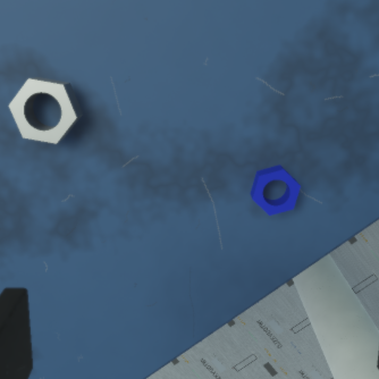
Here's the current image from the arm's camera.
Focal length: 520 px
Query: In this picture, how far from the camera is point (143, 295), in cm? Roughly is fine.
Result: 26 cm.
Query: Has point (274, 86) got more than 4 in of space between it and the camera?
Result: Yes.
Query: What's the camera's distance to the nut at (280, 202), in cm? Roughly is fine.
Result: 24 cm.
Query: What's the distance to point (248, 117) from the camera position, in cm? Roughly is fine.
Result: 24 cm.
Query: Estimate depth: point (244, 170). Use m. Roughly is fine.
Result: 0.24 m.
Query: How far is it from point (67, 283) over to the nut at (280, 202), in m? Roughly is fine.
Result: 0.11 m.
